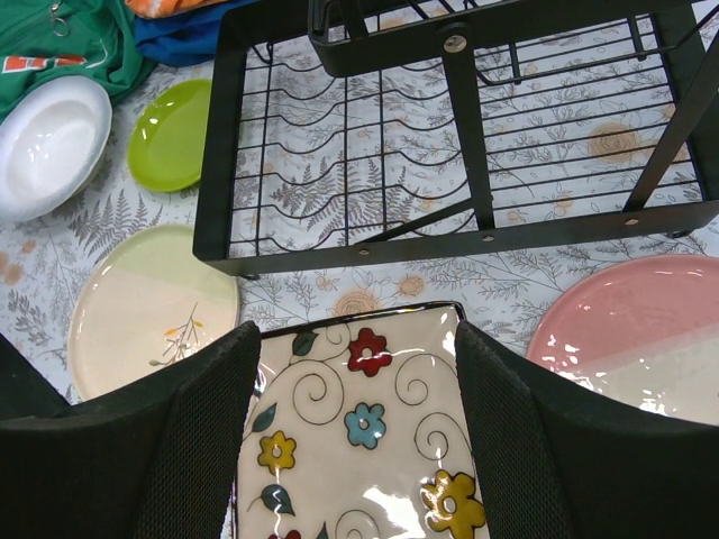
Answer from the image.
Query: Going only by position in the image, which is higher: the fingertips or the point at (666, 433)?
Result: The fingertips are higher in the image.
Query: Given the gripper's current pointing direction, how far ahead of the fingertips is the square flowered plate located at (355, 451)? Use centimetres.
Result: I'd say 3.6 cm.
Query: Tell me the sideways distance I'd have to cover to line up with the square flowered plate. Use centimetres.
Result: Roughly 0.2 cm to the left.
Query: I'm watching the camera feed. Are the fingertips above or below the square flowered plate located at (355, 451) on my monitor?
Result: The fingertips appear above the square flowered plate located at (355, 451) in the picture.
